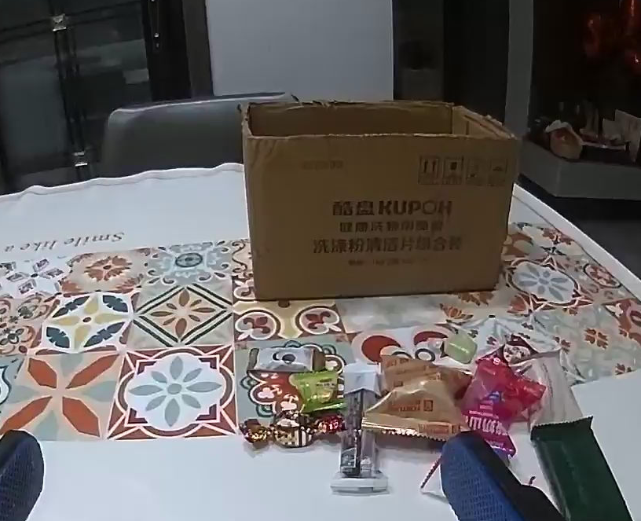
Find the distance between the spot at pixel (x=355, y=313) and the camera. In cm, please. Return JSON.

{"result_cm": 41.5}

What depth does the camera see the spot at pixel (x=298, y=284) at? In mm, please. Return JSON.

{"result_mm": 422}

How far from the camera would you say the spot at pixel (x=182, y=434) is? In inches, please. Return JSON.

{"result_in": 11.4}

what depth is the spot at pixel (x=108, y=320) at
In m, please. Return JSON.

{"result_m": 0.400}

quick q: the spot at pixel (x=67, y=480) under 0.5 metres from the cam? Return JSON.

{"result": true}

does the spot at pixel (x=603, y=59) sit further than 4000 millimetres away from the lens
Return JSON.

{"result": false}

